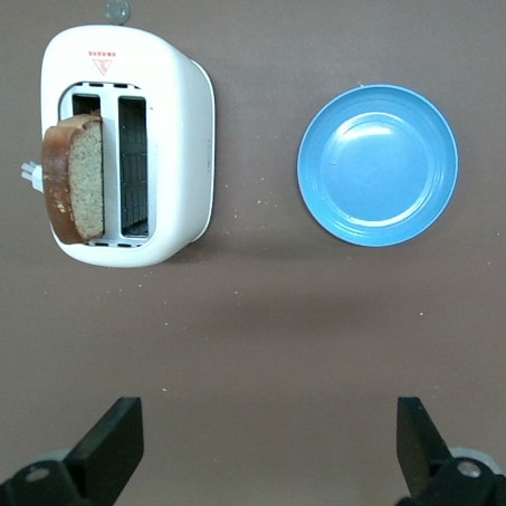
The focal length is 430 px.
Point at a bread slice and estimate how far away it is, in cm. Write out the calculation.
Pixel: (73, 170)
Edge pixels: (71, 118), (74, 243)
Apparent size = sqrt((74 - 71)^2 + (243 - 118)^2) = 125 px
True size: about 10.2 cm
Distance from the camera = focal length * true size / apparent size = 430 * 10.2 / 125 = 35.1 cm
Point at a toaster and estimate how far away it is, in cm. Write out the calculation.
Pixel: (152, 95)
Edge pixels: (127, 28), (127, 266)
Apparent size = 266 - 28 = 238 px
True size: about 21.4 cm
Distance from the camera = focal length * true size / apparent size = 430 * 21.4 / 238 = 38.7 cm
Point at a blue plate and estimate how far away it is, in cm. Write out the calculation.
Pixel: (378, 160)
Edge pixels: (377, 85), (377, 246)
Apparent size = 246 - 85 = 161 px
True size: about 19.6 cm
Distance from the camera = focal length * true size / apparent size = 430 * 19.6 / 161 = 52.3 cm
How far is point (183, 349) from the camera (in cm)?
60.5
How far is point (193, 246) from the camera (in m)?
0.575
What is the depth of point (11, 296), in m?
0.587
